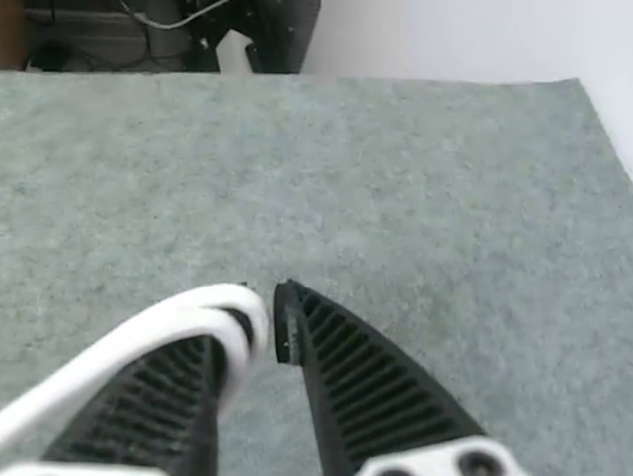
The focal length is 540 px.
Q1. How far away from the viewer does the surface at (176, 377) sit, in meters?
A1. 0.102 m.

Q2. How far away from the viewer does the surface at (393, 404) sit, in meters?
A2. 0.095 m.

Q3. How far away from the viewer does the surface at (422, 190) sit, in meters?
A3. 0.335 m.

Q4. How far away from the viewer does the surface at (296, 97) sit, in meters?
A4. 0.345 m.

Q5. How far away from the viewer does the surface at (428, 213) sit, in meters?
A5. 0.328 m.

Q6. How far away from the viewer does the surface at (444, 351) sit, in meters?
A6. 0.289 m.

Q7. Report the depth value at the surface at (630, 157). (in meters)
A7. 0.385 m.

